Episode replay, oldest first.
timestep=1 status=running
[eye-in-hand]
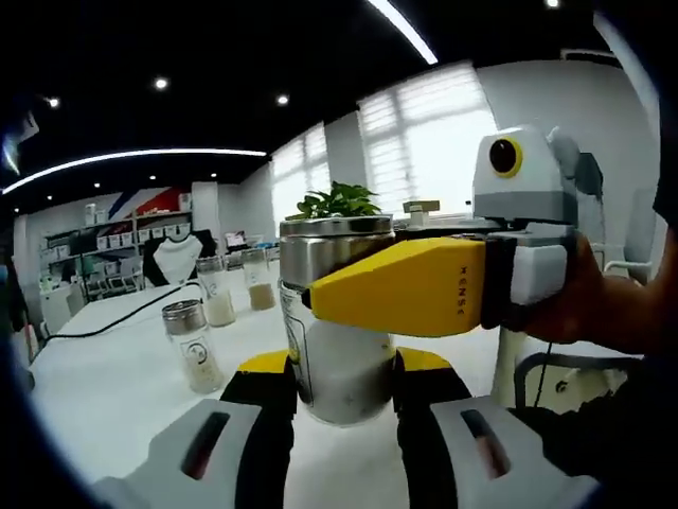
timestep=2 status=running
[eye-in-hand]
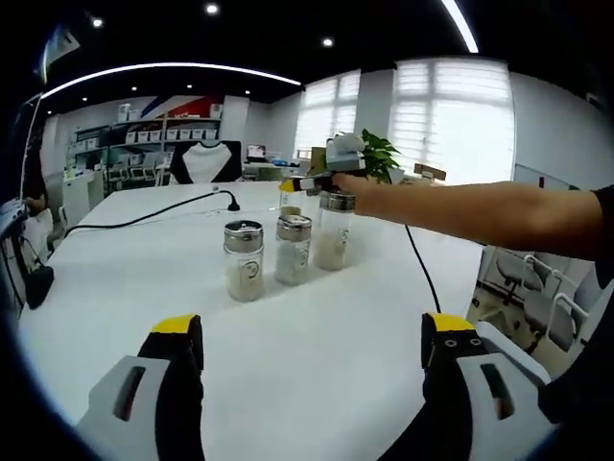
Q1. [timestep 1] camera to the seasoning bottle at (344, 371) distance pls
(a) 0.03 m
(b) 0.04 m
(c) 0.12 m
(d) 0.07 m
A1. d

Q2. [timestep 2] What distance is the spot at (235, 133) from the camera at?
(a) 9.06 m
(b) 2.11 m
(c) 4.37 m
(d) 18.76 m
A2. c

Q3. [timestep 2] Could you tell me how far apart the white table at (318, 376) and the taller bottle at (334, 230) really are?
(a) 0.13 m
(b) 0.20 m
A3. b

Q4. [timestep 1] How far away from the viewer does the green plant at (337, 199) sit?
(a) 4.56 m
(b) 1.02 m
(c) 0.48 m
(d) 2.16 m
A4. b

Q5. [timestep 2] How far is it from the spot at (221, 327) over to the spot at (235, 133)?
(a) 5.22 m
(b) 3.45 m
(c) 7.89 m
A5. a

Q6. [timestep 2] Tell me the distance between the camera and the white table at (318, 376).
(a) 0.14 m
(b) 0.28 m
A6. a

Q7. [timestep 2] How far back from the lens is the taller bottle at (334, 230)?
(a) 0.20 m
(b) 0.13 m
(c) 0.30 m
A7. c

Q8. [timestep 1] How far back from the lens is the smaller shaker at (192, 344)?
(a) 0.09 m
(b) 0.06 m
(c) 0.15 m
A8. c

